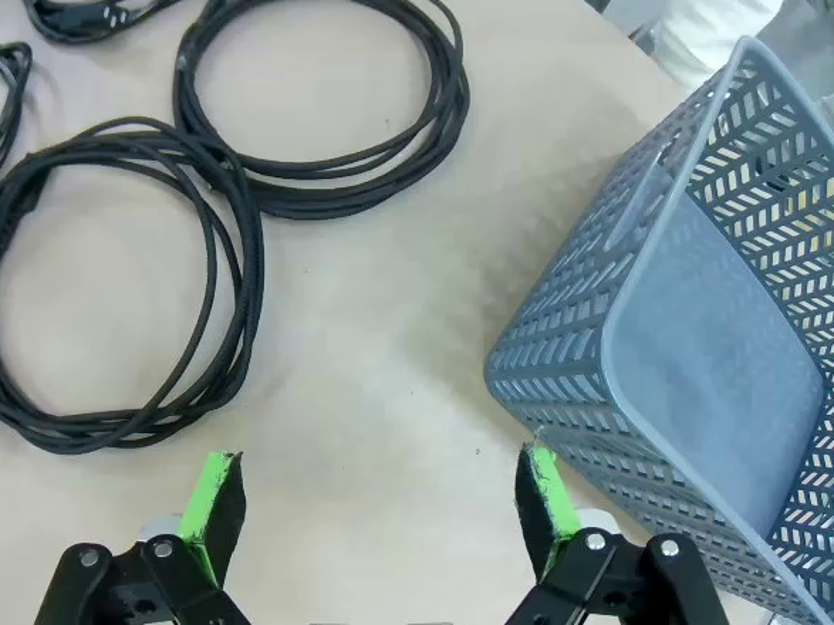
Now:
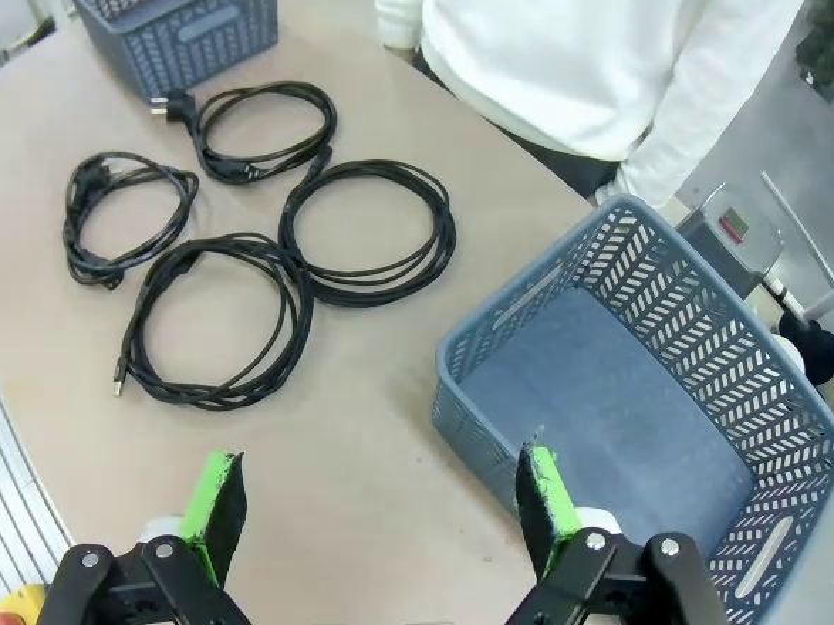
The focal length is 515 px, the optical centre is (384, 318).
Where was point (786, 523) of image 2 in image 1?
out of view
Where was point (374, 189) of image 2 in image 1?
[320, 13]
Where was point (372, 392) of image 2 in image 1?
[388, 357]
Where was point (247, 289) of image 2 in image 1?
[141, 214]
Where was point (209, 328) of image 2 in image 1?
[91, 301]
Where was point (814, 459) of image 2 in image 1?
out of view
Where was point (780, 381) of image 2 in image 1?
out of view
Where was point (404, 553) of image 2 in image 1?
[477, 581]
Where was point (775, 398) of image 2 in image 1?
out of view
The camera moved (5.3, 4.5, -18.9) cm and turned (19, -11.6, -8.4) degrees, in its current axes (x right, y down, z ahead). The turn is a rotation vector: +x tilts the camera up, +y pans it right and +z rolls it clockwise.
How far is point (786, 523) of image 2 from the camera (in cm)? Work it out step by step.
Same point in image 1: out of view, so can't triangulate
Depth by eye ≈ 29.3 cm
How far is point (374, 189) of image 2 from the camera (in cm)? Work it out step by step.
Same point in image 1: (320, 13)
Lens distortion: too large to triangulate
Depth by eye ≈ 51.2 cm
